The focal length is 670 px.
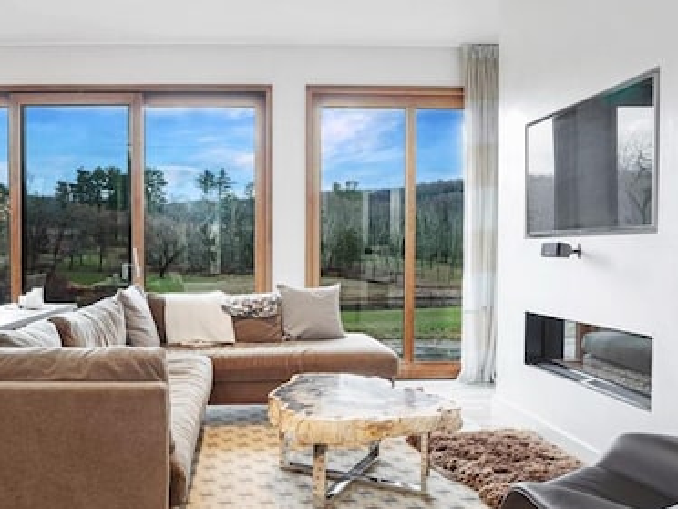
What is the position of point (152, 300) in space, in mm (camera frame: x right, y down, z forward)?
(-1393, 339, 4882)

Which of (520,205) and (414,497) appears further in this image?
(520,205)

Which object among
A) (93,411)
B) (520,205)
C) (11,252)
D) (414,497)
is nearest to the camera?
(93,411)

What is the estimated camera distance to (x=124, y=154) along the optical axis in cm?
566

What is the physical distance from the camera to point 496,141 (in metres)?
6.01

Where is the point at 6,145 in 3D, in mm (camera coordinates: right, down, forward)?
(-2881, -955, 5545)

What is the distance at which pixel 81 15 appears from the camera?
4839mm

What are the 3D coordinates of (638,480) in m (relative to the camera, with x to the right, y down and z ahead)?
(0.94, 0.72, 2.27)

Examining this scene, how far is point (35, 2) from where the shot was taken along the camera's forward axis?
4544 millimetres

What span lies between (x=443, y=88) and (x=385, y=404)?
3.64m

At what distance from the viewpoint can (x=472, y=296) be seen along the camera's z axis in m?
5.95

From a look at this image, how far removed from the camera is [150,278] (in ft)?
18.7

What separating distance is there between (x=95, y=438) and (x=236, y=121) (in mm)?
4282

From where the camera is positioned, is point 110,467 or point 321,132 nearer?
point 110,467

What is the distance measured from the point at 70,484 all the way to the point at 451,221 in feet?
15.4

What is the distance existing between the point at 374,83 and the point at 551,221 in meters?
2.43

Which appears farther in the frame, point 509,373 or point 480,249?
point 480,249

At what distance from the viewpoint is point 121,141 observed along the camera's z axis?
5.65 metres

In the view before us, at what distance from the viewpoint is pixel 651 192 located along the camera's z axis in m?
3.11

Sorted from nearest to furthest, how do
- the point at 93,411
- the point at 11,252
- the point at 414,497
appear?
1. the point at 93,411
2. the point at 414,497
3. the point at 11,252

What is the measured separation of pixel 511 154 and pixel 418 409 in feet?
7.16

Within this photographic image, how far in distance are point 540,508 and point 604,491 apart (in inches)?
15.7

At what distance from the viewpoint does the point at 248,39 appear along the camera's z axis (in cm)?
555
